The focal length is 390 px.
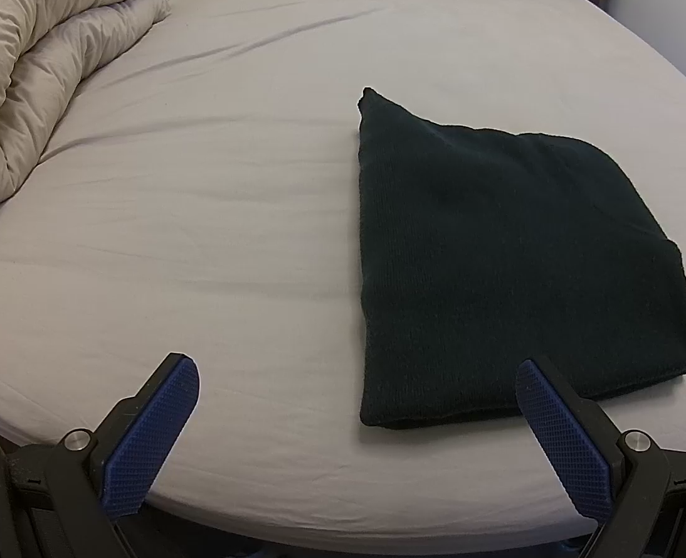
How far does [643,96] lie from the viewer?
49.4 cm

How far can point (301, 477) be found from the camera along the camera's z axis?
220 millimetres

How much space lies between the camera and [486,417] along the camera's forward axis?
0.754ft

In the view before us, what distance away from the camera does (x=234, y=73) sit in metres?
0.559

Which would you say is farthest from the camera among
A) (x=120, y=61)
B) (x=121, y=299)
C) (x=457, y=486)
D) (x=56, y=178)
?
(x=120, y=61)

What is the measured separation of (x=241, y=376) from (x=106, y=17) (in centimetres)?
80.3

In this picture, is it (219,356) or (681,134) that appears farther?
(681,134)

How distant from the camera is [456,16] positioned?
0.713 m

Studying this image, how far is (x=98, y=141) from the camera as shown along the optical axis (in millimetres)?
485

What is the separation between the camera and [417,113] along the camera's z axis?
0.445m

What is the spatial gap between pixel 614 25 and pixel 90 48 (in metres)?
1.345

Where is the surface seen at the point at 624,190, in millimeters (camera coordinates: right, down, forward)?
(296, -88, 320)

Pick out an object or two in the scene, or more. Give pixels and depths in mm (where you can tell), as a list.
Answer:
- pale grey bed sheet (212, 219): 366 mm
- dark green garment (513, 257)

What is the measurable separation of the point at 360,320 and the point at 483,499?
0.509 ft

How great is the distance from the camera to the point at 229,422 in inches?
9.70

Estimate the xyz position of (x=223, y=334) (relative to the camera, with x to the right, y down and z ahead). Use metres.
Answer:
(-0.093, 0.044, 0.290)

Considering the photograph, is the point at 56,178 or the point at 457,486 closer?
the point at 457,486

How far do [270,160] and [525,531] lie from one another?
0.414 meters
